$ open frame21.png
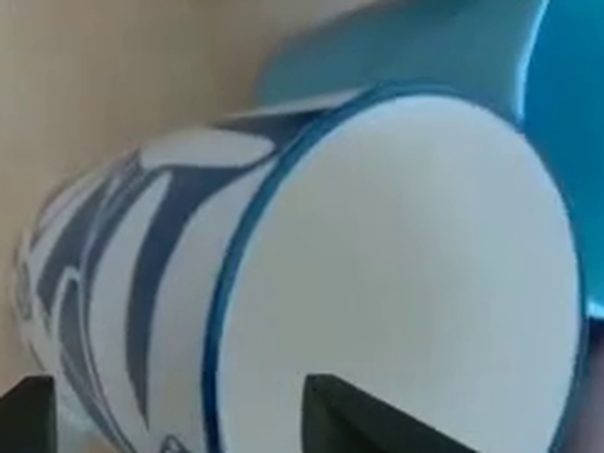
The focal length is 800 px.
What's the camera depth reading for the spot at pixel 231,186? Around 122mm.
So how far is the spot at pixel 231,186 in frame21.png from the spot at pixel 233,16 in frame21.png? Around 132mm.
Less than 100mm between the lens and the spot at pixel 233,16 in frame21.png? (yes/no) No.
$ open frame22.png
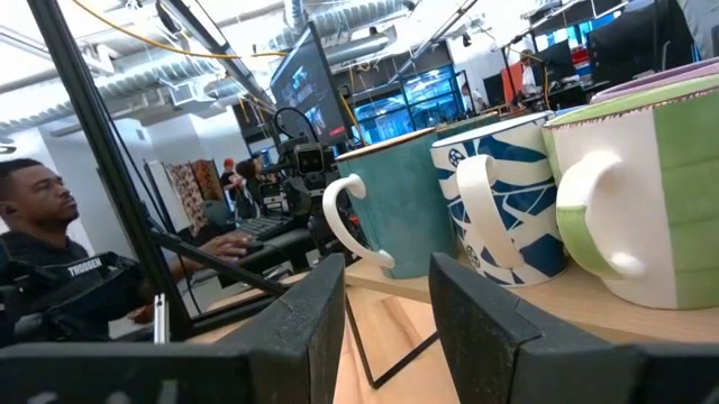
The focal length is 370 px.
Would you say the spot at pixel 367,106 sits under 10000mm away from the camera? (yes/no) Yes.
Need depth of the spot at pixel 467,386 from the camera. Around 80mm.
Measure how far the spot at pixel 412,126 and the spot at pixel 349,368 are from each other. Around 5489mm.
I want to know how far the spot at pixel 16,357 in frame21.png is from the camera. Around 200mm.
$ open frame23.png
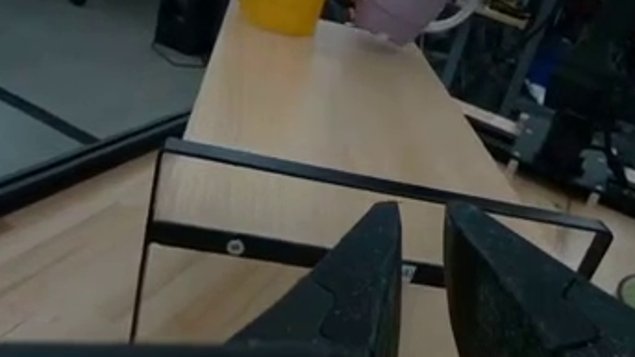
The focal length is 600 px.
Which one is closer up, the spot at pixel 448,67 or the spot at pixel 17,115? The spot at pixel 17,115.
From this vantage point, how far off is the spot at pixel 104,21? Around 3519mm.
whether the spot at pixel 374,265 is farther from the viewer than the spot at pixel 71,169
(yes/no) No.
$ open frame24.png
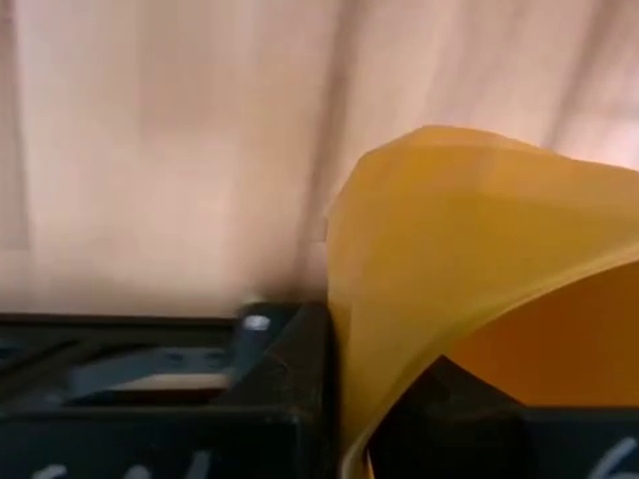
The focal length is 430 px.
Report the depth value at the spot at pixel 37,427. Around 34mm.
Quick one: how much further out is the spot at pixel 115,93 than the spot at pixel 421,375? Around 116mm.
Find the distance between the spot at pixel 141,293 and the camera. Around 228mm.
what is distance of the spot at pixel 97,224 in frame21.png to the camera Around 148mm.
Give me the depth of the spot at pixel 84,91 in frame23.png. Around 2687mm.
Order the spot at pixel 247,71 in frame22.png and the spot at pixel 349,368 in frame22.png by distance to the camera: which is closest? The spot at pixel 349,368 in frame22.png.
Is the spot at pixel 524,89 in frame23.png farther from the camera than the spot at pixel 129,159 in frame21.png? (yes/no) Yes.
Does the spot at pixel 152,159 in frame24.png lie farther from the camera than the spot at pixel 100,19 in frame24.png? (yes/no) Yes.
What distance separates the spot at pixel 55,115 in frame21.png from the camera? Around 205mm.
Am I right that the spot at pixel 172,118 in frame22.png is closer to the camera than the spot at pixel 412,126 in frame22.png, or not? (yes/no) Yes.
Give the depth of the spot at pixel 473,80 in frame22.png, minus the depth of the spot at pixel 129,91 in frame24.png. 5312mm.
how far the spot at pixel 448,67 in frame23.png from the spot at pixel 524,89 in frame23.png Around 510mm.
